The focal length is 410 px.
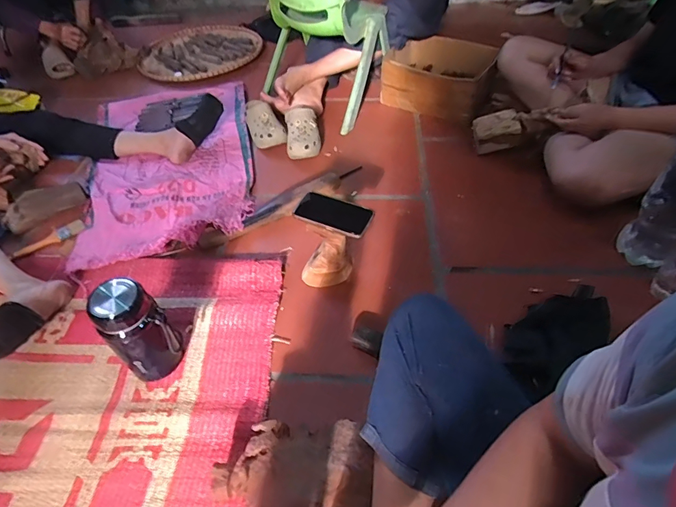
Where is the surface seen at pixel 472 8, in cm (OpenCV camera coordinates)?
(58.5, -107.1, 180.5)

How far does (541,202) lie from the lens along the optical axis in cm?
104.9

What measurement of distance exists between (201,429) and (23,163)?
0.921 metres

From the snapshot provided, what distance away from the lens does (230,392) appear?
29.58 inches

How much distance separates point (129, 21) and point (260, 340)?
180.1 cm

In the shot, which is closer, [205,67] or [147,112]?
[147,112]

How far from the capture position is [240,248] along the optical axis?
99.0 centimetres

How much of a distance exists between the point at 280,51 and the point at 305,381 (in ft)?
3.708

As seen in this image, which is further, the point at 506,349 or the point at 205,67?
the point at 205,67

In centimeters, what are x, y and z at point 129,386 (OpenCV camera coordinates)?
(-38.8, 24.7, 75.5)

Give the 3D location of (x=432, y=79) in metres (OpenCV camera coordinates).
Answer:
(0.273, -0.504, 1.194)

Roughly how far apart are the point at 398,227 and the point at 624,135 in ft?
1.858

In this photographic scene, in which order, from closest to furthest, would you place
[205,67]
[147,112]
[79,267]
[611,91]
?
[79,267], [611,91], [147,112], [205,67]

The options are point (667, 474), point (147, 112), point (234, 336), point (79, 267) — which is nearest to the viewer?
point (667, 474)

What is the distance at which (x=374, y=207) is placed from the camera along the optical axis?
1059 mm

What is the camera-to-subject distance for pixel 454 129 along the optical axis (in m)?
1.246

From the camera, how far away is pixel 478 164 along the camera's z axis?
114.5cm

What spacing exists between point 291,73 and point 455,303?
813mm

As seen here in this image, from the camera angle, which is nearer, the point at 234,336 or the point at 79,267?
the point at 234,336

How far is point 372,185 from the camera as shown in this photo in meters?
1.134

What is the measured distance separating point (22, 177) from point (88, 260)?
42.5 cm

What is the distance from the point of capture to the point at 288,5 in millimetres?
1121

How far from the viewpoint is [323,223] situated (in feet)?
2.539
